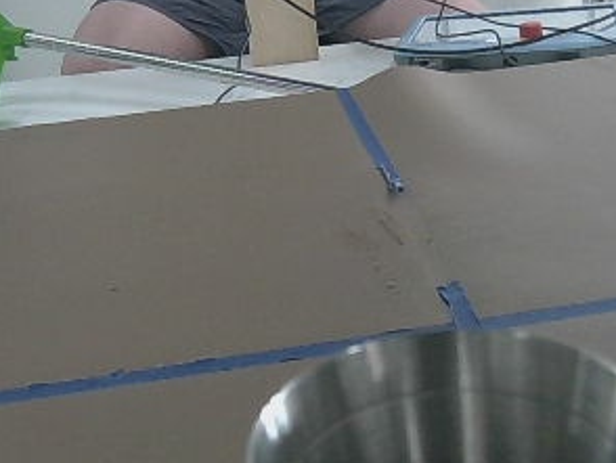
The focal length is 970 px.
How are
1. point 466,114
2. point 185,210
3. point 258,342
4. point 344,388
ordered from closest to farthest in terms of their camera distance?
point 344,388
point 258,342
point 185,210
point 466,114

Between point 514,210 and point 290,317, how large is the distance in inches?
5.60

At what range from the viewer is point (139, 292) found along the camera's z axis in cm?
44.1

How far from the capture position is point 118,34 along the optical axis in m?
1.479

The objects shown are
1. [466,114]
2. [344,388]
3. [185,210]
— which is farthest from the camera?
[466,114]

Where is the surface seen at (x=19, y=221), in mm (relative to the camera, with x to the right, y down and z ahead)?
(-158, -6, 547)

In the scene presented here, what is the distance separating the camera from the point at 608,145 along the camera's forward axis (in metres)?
0.555

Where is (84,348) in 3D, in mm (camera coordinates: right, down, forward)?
(-89, 47, 398)

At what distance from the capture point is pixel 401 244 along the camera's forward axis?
1.500 ft

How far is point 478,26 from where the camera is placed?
1.279 metres

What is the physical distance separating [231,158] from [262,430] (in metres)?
0.501

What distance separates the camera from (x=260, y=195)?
0.541 metres

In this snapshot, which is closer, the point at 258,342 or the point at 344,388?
the point at 344,388

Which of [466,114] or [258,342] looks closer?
[258,342]

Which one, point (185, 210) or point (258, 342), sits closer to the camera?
point (258, 342)

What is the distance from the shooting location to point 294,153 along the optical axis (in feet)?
1.992

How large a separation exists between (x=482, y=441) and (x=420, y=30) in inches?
48.63

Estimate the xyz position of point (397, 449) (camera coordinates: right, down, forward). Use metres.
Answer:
(0.012, 0.029, 0.132)

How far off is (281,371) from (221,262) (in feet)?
0.363

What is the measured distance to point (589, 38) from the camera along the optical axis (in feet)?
3.788

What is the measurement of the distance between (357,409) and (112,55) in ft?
3.568

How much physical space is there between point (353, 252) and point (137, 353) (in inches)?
4.61

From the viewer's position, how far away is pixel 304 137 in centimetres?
63.9
